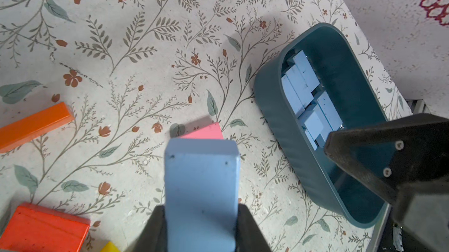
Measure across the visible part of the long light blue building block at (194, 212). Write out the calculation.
Physical span ≈ 2.6 cm
Edges: (165, 212), (237, 213)
Span in the image = sqrt((237 - 165)^2 + (213 - 212)^2) = 72 px
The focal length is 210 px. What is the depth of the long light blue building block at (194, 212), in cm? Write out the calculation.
Depth = focal length * physical span / span in the image = 210 * 2.6 / 72 = 7.6 cm
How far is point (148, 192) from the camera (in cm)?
23.1
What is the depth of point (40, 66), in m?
0.21
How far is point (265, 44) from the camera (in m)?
0.34
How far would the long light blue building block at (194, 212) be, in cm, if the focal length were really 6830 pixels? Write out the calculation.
Depth = focal length * physical span / span in the image = 6830 * 2.6 / 72 = 246.6 cm
